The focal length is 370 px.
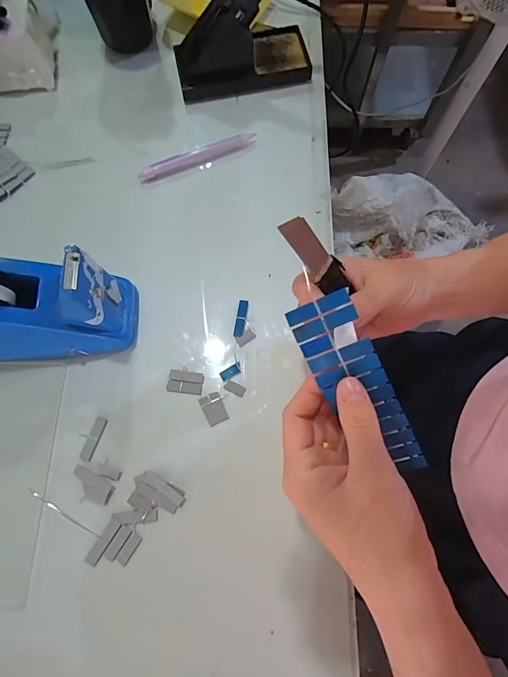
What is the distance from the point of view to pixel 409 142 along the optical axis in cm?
140.2

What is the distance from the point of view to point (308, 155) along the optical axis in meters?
0.43

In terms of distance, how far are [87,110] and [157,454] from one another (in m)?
0.42

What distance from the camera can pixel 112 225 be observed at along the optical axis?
0.40 m

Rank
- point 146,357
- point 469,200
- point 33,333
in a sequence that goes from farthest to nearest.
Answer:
1. point 469,200
2. point 146,357
3. point 33,333

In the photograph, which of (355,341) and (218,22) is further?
(218,22)

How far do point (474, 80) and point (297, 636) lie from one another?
1.10m

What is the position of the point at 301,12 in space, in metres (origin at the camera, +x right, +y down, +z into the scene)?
(0.062, -0.431, 0.485)

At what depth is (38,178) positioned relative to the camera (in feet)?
1.38

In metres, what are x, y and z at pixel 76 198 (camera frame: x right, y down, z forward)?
(-0.201, -0.159, 0.414)

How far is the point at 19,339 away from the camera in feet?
1.06

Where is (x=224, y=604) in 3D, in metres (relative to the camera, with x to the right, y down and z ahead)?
(-0.024, 0.216, 0.297)

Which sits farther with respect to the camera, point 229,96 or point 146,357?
point 229,96

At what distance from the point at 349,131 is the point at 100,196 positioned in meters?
1.23

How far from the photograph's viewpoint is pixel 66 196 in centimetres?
41.5

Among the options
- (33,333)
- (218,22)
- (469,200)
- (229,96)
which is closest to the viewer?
(33,333)

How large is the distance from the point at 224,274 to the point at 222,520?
232 mm

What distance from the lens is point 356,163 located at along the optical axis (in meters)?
1.40

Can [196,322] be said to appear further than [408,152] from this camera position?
No

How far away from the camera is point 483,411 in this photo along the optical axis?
379 mm

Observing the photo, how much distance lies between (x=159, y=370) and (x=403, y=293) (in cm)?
22.9

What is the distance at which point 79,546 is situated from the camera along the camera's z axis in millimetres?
312
